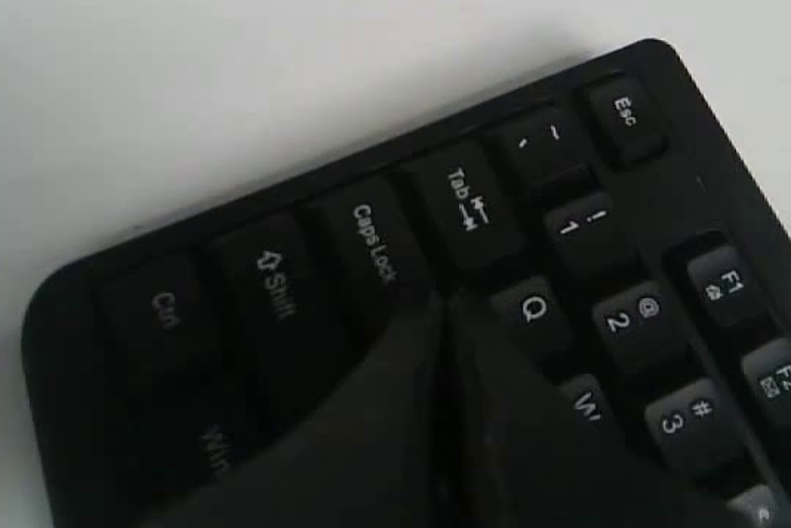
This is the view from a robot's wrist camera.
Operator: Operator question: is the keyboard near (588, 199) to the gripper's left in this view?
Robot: no
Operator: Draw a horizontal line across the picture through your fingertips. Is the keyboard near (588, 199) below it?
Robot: No.
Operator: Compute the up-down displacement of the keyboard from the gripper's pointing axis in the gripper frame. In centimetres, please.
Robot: It's 2.1 cm up.
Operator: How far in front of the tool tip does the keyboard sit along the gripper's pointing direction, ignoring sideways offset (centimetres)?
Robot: Roughly 2.9 cm.
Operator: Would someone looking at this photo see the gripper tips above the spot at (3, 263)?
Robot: No.
